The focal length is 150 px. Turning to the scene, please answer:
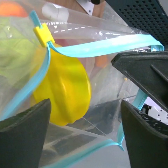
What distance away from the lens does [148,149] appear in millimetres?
74

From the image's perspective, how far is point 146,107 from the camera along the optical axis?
543 mm

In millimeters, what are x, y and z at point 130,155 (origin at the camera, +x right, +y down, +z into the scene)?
(34, 53, 108)

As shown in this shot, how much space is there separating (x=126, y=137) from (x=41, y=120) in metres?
0.070

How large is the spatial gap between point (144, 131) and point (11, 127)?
0.234ft

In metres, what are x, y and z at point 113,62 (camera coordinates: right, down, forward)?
(0.028, -0.020, 0.145)

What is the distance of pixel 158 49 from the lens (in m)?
0.145

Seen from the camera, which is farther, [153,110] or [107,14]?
[107,14]

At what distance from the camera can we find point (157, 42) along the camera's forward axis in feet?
0.454

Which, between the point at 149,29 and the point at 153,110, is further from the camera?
the point at 153,110

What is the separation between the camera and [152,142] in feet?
0.231

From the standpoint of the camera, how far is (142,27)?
0.167 metres

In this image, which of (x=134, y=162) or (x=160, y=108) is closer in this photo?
(x=134, y=162)

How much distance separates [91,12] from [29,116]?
0.469 m

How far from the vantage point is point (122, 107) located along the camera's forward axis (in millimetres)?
136

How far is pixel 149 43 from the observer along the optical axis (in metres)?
0.134

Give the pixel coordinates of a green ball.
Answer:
[3, 49]

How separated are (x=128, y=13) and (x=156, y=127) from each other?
12.2cm
